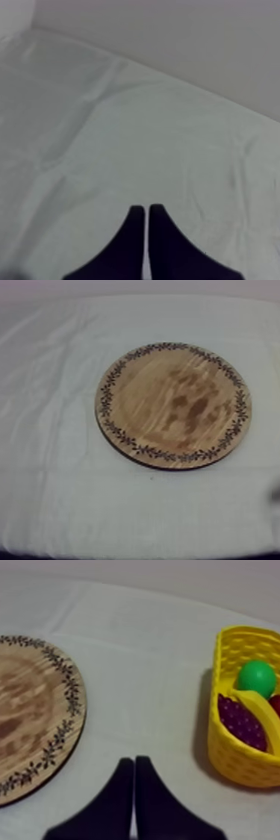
I'd like the distance from the camera to the banana at (266, 723). No need to be exact. Reply in plain English.
=> 37 centimetres.
Could you work out the distance between the banana at (266, 723) and the green fruit at (257, 678)? No need to be exact. Reply in plain English.
=> The distance is about 7 centimetres.
How far does the camera sit from the green fruit at (257, 678)? No need to be exact. Reply in plain English.
=> It's 40 centimetres away.
How far away from the viewer does the spot at pixel (233, 755) sit? No need to be exact. Reply in plain English.
=> It's about 30 centimetres away.
I'm checking: the spot at pixel (42, 640) further than 30 centimetres from the camera? (yes/no)
=> yes
Which is further into the scene, the spot at pixel (47, 590) or the spot at pixel (74, 732)? Reply in plain English.
=> It would be the spot at pixel (47, 590).
